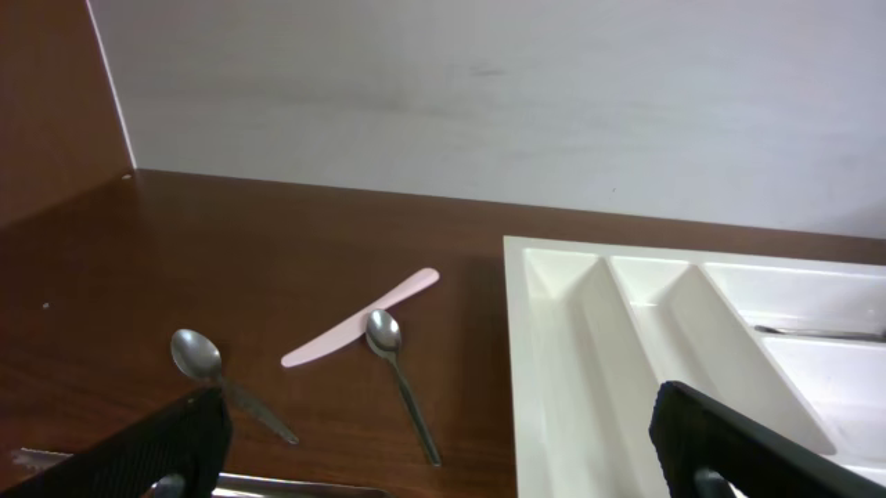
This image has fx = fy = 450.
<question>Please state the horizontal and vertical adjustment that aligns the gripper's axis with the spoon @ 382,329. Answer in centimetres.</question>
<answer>Left: 4.8 cm and down: 13.7 cm</answer>
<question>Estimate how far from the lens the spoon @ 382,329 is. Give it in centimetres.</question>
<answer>34.9 cm</answer>
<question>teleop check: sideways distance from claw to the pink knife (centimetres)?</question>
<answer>Left: 8.4 cm</answer>
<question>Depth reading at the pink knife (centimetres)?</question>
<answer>36.7 cm</answer>
